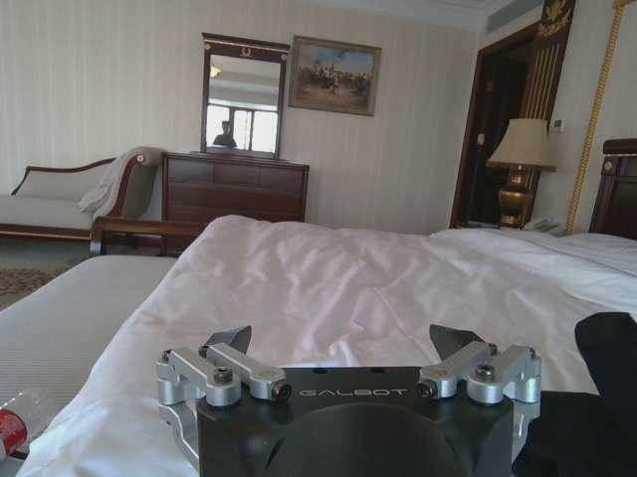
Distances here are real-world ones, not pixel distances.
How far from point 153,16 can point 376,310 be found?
3.49 meters

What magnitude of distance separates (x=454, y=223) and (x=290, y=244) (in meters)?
2.96

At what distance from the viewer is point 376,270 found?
109.1 centimetres

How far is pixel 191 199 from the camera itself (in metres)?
3.12

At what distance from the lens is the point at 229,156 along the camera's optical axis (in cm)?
325.8

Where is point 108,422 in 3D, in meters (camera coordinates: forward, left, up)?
(0.353, 0.192, -0.162)

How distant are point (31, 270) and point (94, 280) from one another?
1747mm

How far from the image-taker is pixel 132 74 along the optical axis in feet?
10.78

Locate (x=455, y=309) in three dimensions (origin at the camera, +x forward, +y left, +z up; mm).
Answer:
(845, -290, -142)

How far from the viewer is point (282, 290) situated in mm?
860

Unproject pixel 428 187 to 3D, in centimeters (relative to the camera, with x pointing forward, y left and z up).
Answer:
(392.0, -107.7, 56.6)

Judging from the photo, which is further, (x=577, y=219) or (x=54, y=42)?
(x=54, y=42)

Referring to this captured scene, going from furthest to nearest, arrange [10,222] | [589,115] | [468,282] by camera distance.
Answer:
[10,222]
[589,115]
[468,282]

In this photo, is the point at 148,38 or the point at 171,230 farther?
the point at 148,38

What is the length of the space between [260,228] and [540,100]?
2409 millimetres

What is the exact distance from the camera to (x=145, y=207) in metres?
3.29

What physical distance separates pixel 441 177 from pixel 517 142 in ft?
4.58

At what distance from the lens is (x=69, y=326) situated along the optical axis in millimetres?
969

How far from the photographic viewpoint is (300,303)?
80.5 cm

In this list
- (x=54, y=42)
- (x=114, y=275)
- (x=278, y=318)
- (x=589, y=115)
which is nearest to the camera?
(x=278, y=318)

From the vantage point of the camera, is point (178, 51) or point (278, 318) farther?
point (178, 51)

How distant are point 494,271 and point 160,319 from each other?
37.40 inches

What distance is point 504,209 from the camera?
2736 millimetres
